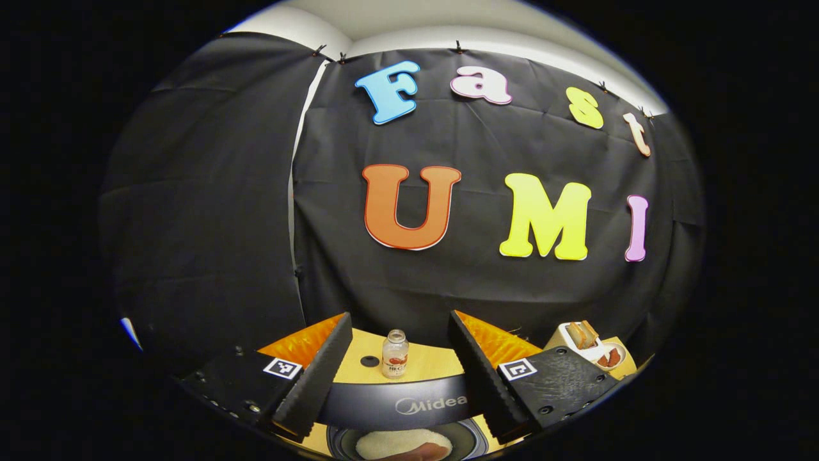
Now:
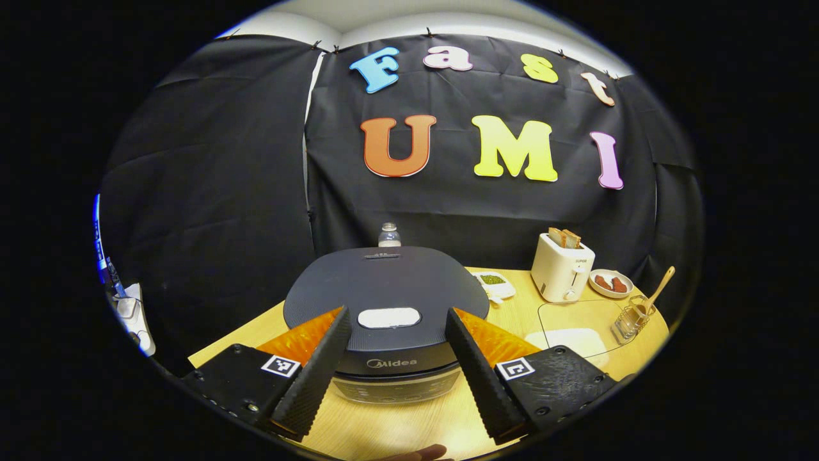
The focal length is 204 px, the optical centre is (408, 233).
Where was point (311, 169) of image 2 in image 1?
[299, 223]
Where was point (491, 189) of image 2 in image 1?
[514, 270]
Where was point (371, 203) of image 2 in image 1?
[370, 276]
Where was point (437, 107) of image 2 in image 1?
[464, 155]
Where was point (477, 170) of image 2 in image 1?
[503, 249]
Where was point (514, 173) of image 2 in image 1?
[544, 252]
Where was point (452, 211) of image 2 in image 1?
[465, 294]
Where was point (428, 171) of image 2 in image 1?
[443, 246]
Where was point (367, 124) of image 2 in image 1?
[371, 171]
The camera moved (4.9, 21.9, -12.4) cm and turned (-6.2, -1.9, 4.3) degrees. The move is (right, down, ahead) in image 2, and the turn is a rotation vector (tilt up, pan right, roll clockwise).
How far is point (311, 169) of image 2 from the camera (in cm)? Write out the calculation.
Same point in image 1: (299, 223)
Lens distortion: too large to triangulate
Depth ≈ 76.2 cm
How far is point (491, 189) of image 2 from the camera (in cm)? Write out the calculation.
Same point in image 1: (514, 270)
Lens distortion: too large to triangulate
Depth ≈ 66.4 cm
